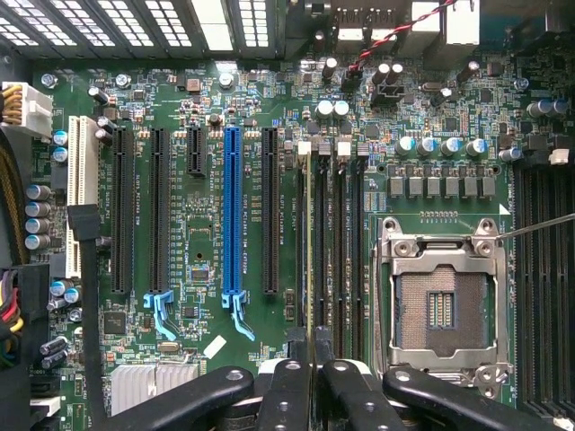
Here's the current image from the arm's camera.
- spatial distance the motherboard located at [207, 108] to the open processor socket located at [445, 305] (inches): 6.9
- depth at point [413, 337] (inches): 7.7
- straight-line distance point [292, 72] to point [292, 20] (inches): 1.0
- distance from camera to the motherboard located at [207, 108] (inches): 7.9
- lens-to-point [292, 20] distance (inches): 7.5
- distance camera to the open processor socket located at [445, 305] (inches): 7.8
- true distance point [92, 363] to point [18, 203] (inches): 3.8
